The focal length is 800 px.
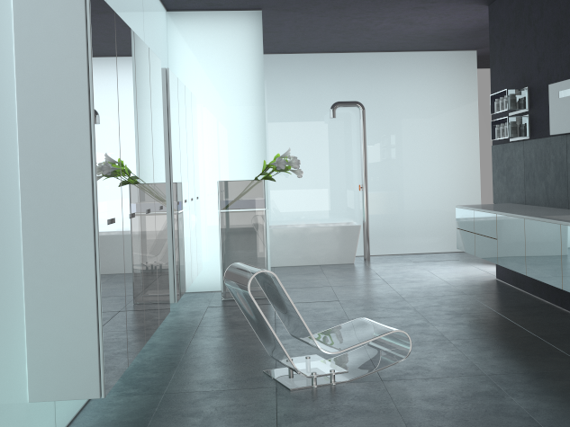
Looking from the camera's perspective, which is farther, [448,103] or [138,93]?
[448,103]

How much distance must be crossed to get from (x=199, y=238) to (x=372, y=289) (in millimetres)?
2333

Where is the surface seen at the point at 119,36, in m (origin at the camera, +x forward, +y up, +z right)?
(5.11, 1.12, -1.04)

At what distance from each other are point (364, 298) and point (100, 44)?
594cm

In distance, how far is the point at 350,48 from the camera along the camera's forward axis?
14.2 m

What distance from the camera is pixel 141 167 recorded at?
5.84 metres

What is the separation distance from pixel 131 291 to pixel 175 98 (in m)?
3.19

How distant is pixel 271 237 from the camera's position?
44.4 feet

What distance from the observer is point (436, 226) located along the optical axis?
48.4 ft

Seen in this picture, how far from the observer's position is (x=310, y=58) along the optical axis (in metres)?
14.6

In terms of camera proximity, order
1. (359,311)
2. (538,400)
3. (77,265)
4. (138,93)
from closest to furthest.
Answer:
(77,265) < (538,400) < (138,93) < (359,311)

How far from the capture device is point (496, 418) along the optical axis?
4809mm

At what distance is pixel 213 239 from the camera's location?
427 inches

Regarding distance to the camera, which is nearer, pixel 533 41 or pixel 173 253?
pixel 173 253

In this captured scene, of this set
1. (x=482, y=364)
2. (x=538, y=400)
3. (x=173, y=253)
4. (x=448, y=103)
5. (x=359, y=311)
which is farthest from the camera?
(x=448, y=103)

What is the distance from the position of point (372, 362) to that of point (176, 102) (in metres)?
3.52

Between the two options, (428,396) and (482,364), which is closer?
(428,396)

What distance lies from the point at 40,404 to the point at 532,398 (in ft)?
9.98

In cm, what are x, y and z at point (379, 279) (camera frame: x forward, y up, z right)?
(1145, -95, 136)

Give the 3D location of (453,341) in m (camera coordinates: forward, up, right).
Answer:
(7.06, -1.14, 1.50)

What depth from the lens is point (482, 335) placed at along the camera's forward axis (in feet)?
23.7

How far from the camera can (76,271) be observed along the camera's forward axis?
436 cm

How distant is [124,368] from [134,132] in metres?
1.61
